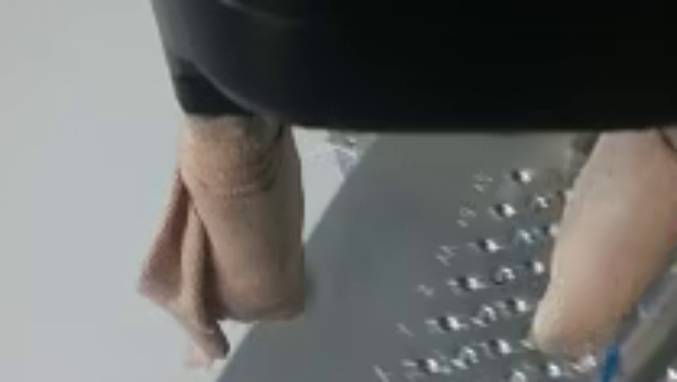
Question: Not the pixel distance, the real one: how far is the point at x=166, y=373 from the point at x=341, y=315?
Answer: 2.6 inches

Question: For this image, determine the depth of the point at x=665, y=331.
Answer: 8.5 inches

Question: is the point at x=127, y=280 further away than 21 inches from cam
Answer: No

Question: Can you tell if the point at x=166, y=373 is more than 20 inches away from the camera?
Answer: No

Question: Need depth of the point at x=59, y=85 from the camera.
Answer: 16.0 inches

Question: At what distance from the camera does the point at x=341, y=315 appear?
Answer: 13.9 inches

